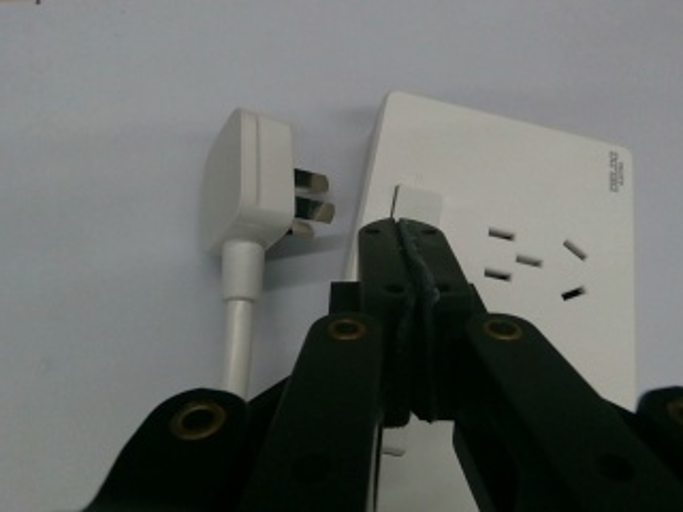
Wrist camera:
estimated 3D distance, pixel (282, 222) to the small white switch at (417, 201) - 40 millimetres
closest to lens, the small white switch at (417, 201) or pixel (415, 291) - Pixel (415, 291)
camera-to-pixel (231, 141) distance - 131 millimetres
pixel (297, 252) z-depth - 154 millimetres
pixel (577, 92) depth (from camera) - 187 millimetres
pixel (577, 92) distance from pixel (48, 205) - 202 millimetres
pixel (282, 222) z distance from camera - 126 millimetres
